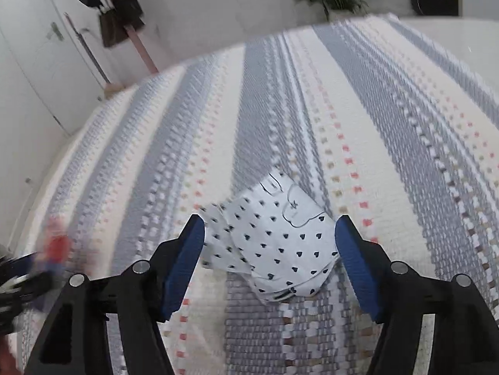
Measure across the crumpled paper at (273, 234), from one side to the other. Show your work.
True span ≈ 6.8 cm
Opposite edges: (236, 274), (310, 196)
Apparent span = √((310 − 236)² + (274 − 196)²) = 108 px
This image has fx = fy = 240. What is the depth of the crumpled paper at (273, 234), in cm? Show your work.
Distance from the camera = focal length × true span / apparent span = 240 × 6.8 / 108 = 15.1 cm
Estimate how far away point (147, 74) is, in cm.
153.9
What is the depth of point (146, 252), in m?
0.168
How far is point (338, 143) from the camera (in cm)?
18.4
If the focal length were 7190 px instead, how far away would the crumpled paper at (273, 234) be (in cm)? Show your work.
Distance from the camera = focal length × true span / apparent span = 7190 × 6.8 / 108 = 452.7 cm
